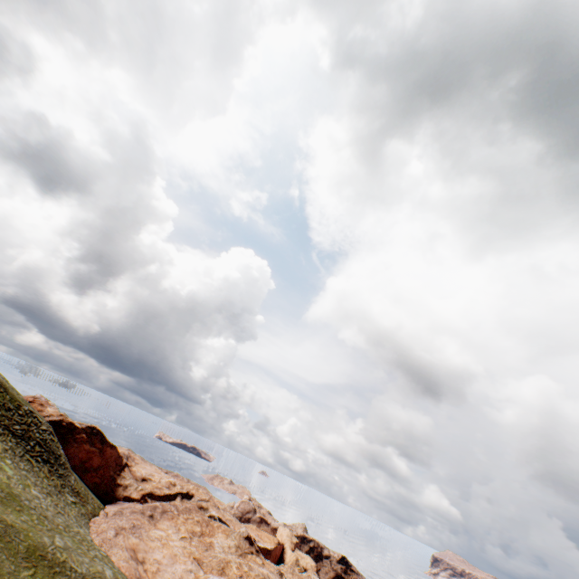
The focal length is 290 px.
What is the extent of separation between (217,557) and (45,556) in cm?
3236

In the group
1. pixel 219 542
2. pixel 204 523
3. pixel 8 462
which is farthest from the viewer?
pixel 204 523

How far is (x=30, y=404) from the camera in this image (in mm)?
44062

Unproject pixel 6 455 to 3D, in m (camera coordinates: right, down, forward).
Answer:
(-30.44, 17.88, 31.17)

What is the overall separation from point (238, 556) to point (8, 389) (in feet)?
145

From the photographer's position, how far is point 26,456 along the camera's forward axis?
109 feet

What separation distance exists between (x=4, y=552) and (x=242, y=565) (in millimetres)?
32186

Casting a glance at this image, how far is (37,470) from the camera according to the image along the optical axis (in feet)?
110

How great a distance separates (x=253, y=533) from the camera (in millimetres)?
69562

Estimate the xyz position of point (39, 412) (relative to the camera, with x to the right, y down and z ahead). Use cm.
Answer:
(-3880, 1916, 4491)

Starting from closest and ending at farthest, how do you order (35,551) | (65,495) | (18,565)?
1. (18,565)
2. (35,551)
3. (65,495)

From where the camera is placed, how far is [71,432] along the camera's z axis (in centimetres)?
4875

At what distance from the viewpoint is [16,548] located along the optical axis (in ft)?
61.4

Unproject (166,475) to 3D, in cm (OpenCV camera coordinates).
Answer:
(-3333, 5017, 7812)

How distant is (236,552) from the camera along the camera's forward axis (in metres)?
49.5

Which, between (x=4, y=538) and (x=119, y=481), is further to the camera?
(x=119, y=481)

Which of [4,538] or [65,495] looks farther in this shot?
[65,495]

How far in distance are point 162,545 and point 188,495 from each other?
37823 mm

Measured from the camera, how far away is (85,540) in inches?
1120

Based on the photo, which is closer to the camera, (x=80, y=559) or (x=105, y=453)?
(x=80, y=559)

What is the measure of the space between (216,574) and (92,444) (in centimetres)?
3153

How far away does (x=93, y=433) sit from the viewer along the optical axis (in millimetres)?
52250

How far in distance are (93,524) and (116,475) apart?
2831 cm
